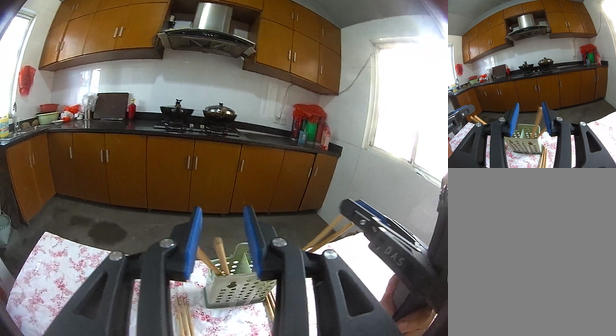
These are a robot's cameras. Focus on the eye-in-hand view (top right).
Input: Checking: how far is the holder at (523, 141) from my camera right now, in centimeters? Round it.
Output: 20 centimeters
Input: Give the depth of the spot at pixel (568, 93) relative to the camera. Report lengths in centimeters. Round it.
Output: 134 centimeters
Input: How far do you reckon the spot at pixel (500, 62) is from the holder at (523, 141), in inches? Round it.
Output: 82 inches
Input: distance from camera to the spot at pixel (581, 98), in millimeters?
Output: 1329 millimeters
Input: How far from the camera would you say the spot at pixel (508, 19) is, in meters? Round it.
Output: 1.29 meters
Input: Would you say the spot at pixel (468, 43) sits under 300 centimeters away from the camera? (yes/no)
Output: yes
